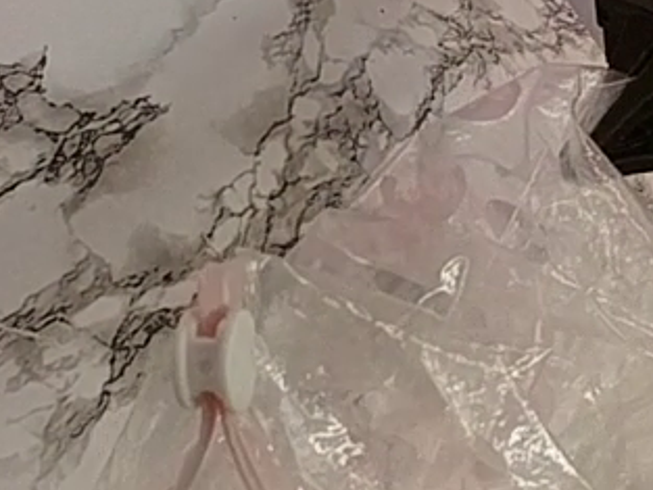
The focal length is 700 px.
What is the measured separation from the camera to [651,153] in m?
0.281

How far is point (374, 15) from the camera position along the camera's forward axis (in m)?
0.425

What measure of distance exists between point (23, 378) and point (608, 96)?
238 millimetres

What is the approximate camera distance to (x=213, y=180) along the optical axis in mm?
293

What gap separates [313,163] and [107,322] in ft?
0.455

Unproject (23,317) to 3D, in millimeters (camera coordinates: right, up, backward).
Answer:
(-100, -25, -218)

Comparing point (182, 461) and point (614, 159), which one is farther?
point (614, 159)

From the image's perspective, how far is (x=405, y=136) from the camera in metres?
0.394

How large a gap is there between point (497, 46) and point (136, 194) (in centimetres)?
35.7

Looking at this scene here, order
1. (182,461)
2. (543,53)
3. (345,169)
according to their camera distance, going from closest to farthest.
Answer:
(182,461)
(345,169)
(543,53)

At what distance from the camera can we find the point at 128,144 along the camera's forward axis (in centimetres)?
27.2

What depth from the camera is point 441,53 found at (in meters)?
0.460

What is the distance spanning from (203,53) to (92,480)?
198 millimetres

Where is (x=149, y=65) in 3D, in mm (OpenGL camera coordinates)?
(-78, 78, -294)

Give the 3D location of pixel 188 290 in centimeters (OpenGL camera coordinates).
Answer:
(-5.2, -1.8, -26.4)

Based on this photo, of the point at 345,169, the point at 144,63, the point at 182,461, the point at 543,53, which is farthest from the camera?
the point at 543,53

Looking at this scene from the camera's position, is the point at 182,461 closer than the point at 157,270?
Yes

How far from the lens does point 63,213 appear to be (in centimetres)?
24.2

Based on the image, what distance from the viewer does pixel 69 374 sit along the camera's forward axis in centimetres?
22.2

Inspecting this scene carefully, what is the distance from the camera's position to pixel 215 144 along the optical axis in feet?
0.989

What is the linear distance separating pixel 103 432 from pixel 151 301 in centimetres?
5.3

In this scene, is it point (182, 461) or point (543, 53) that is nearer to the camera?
point (182, 461)

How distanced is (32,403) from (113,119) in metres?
0.119
